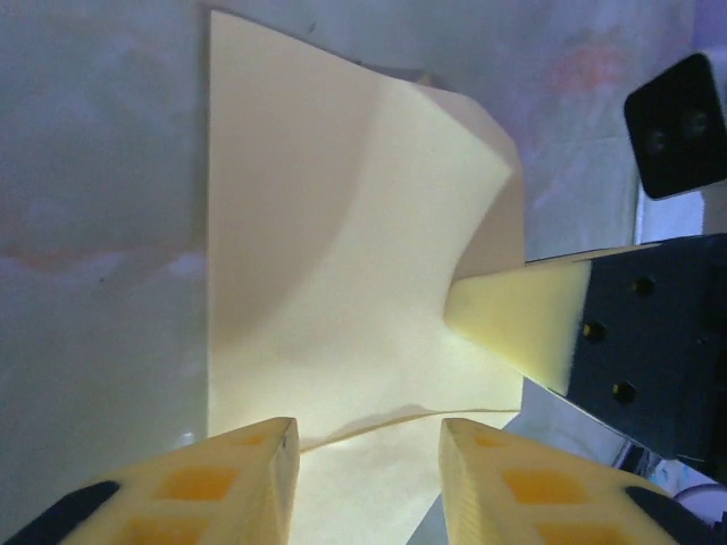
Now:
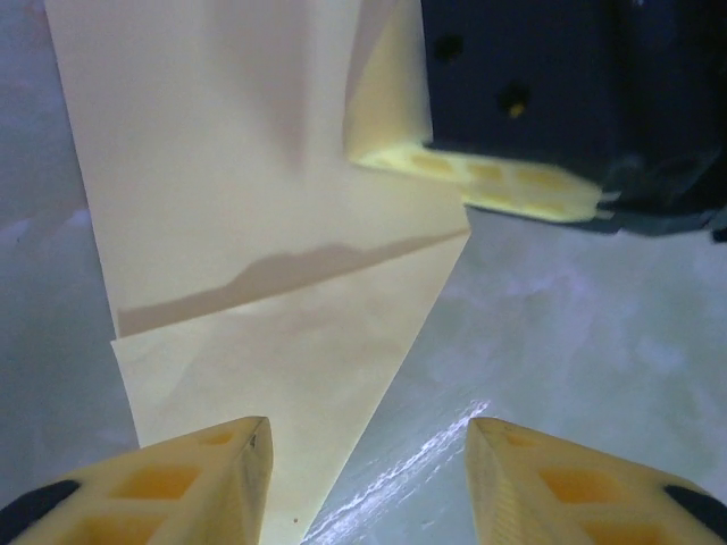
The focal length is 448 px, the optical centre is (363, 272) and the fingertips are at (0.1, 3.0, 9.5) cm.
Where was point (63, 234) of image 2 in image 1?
[160, 283]
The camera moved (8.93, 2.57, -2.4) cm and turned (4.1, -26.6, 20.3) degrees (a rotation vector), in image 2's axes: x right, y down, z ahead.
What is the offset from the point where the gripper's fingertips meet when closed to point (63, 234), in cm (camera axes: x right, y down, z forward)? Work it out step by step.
Match in image 1: (160, 283)
Lens distortion: small
Corrected for the turn = (160, 283) rotated by (-4.1, 26.6, -20.3) degrees = (396, 342)
Parallax in x = 396 − 63 = 333 px
Pixels from centre = 396 − 363 = 33 px
Depth = (focal length × move right − pixels from centre × move ahead) ÷ parallax = (448 × 8.93 − 33 × (-2.4)) ÷ 333 = (4000.64 − (-79.2)) ÷ 333 = 4079.84 ÷ 333 = 12.3 cm
Right of the camera ≈ -8.4 cm
Down from the camera ≈ -1.1 cm
Offset = (right, down, depth) − fingertips = (-8.4, -1.1, 12.3) − (0.1, 3.0, 9.5) = (-8.5, -4.1, 2.8) cm
Is that point where the fingertips would close? no
